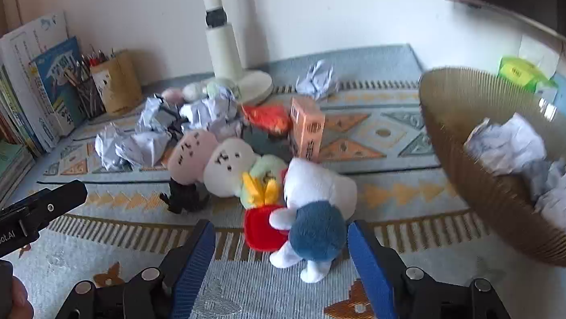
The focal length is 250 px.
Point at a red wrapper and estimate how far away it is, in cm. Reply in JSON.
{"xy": [269, 116], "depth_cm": 24.0}
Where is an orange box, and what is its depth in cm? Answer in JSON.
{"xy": [307, 128], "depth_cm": 21.5}
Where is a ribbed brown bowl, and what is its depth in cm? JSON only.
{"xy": [479, 180], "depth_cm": 10.8}
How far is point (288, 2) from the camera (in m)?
0.379
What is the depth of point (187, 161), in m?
0.199
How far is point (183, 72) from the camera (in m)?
0.482
